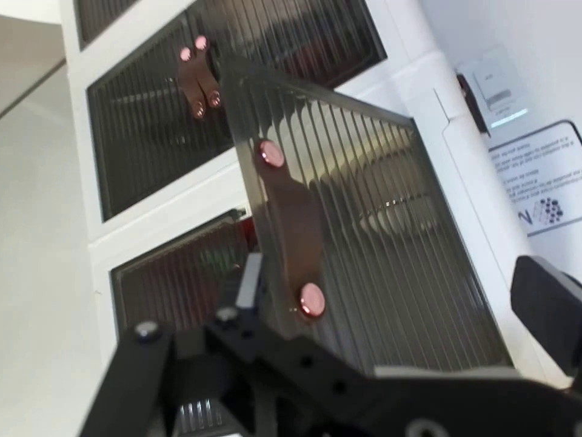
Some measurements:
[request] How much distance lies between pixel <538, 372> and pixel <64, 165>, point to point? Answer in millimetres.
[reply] 1177
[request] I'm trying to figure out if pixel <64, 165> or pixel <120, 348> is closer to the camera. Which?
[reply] pixel <120, 348>
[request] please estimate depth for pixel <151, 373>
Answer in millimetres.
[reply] 94
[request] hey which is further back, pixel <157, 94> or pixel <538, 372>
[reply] pixel <157, 94>
